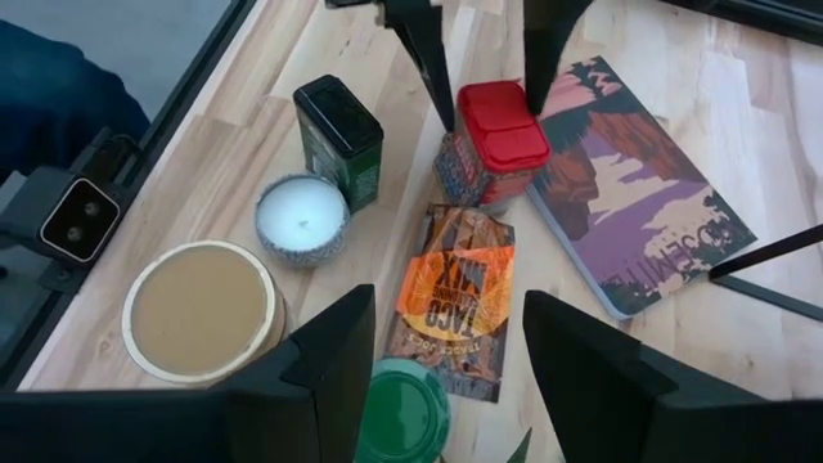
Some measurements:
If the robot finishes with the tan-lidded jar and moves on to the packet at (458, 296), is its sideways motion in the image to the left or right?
right
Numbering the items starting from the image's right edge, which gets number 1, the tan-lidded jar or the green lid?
the green lid
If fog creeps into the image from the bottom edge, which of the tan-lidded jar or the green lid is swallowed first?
the green lid
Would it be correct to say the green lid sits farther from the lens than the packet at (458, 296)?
no
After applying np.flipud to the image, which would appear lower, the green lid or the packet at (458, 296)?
the packet
